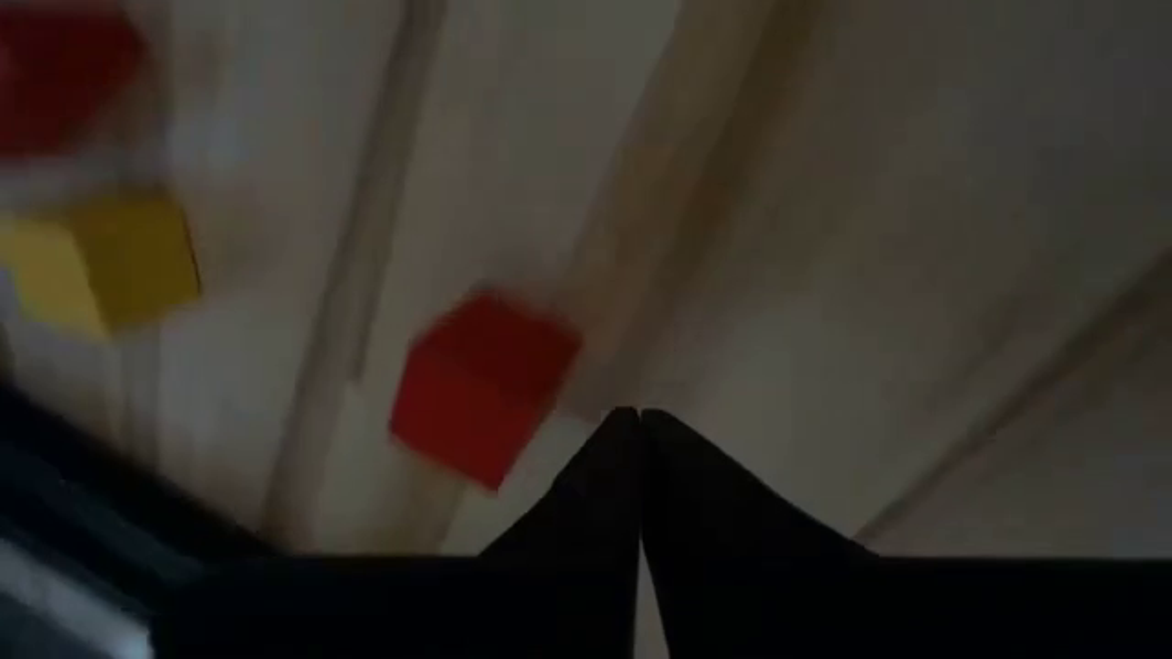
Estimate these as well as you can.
What gripper opening do I need for the red cube in inches? Around 1.3 in, I'd say.
